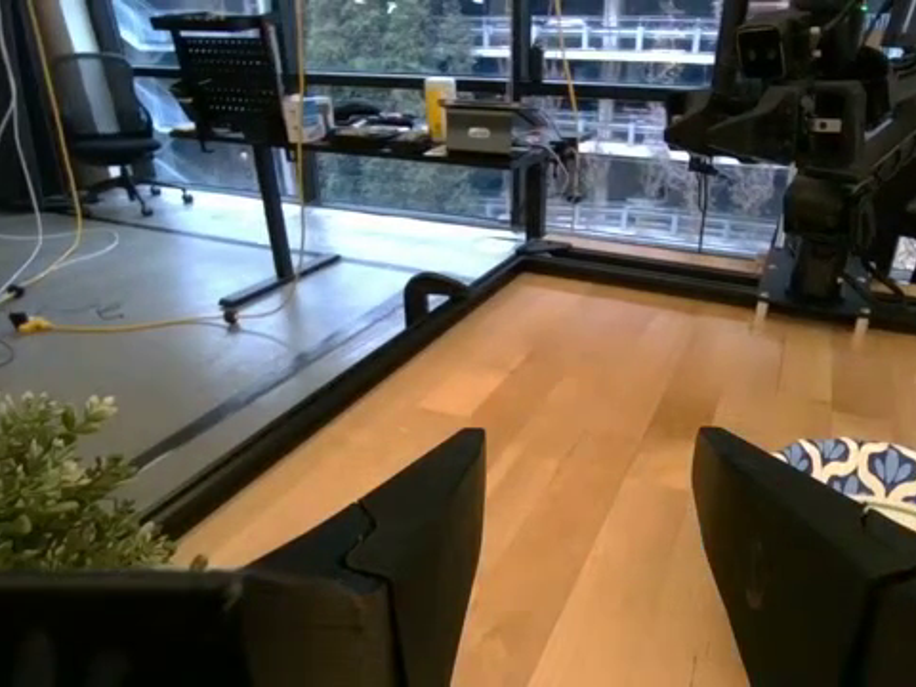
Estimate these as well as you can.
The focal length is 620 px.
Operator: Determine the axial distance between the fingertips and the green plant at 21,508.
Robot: Depth-wise, along the approach, the green plant at 21,508 lies in front of the fingers by 6.2 centimeters.
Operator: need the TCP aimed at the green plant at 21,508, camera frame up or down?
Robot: Judging by the wrist camera, the tool tip reaches alignment with the green plant at 21,508 by moving down.
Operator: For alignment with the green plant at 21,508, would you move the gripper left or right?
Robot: Horizontally, the green plant at 21,508 is offset from the gripper to the left.
